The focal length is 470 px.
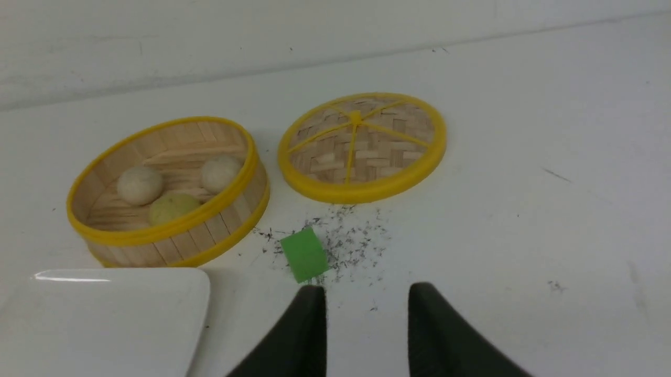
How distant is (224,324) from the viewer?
455 mm

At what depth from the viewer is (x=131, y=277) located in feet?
1.649

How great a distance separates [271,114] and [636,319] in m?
0.551

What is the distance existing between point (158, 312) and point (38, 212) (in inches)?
12.45

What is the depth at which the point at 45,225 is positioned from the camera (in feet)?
2.074

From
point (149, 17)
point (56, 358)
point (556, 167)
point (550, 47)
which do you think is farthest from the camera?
point (149, 17)

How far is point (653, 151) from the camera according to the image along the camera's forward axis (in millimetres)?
518

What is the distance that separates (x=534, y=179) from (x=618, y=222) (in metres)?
0.095

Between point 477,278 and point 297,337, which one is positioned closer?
point 297,337

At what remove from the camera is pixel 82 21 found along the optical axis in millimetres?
831

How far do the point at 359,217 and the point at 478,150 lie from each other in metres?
0.173

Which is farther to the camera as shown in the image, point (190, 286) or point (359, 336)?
point (190, 286)

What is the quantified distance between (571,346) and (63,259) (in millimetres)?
553

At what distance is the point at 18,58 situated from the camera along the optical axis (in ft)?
2.917

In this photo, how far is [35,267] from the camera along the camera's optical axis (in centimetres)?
57.1

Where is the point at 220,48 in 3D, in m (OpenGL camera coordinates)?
(-0.221, 0.263, -0.846)

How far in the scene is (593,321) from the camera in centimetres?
38.9

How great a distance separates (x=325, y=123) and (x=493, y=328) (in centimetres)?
34.4

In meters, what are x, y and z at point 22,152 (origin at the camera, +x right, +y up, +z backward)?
(-0.544, 0.075, -0.803)

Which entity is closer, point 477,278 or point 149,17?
point 477,278

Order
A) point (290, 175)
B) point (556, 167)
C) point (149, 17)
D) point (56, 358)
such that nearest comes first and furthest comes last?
point (56, 358)
point (556, 167)
point (290, 175)
point (149, 17)

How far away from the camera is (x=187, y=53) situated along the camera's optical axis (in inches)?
33.78

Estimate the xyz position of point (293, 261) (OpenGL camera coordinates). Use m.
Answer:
(-0.050, -0.062, -0.457)
